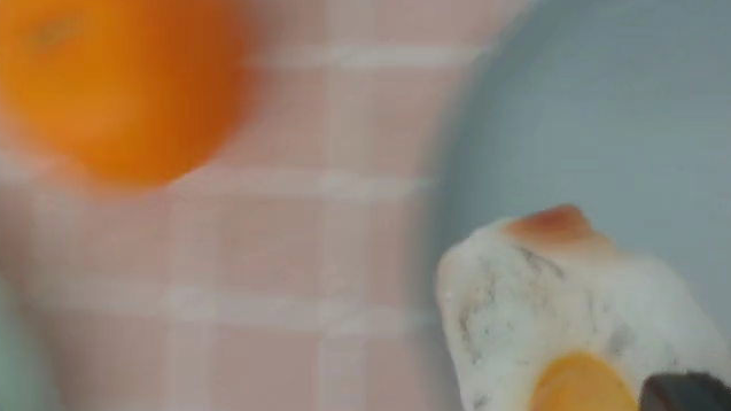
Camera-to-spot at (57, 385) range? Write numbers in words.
thirty-four centimetres
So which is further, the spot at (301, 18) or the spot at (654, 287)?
the spot at (301, 18)
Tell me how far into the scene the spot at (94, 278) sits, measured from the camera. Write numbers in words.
thirty-four centimetres
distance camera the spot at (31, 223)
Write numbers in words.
thirty-five centimetres
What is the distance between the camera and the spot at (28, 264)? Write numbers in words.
thirty-five centimetres
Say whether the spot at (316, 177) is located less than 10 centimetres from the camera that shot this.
no
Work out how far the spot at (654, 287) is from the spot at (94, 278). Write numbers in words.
twenty-four centimetres
